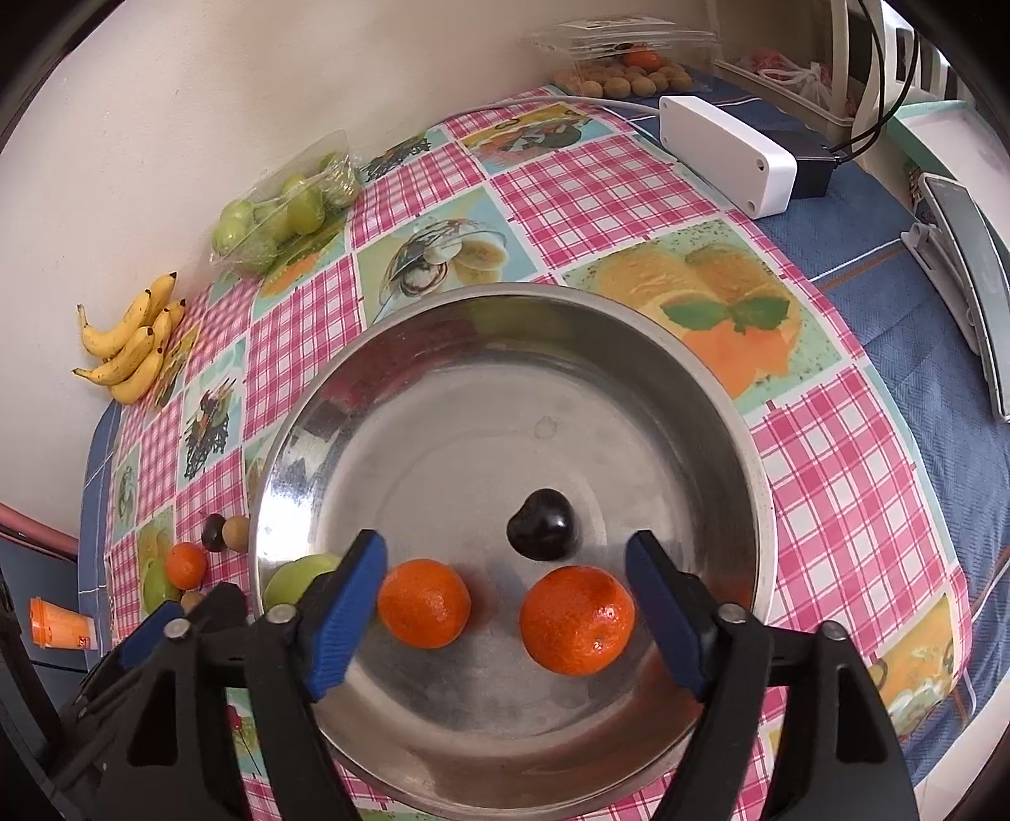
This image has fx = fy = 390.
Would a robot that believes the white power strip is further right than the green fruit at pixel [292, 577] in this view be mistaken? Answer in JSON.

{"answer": "no"}

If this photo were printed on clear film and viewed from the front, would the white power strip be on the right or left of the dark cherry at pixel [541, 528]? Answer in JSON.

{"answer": "right"}

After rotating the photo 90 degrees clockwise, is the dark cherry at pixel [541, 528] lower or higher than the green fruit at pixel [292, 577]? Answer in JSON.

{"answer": "lower"}

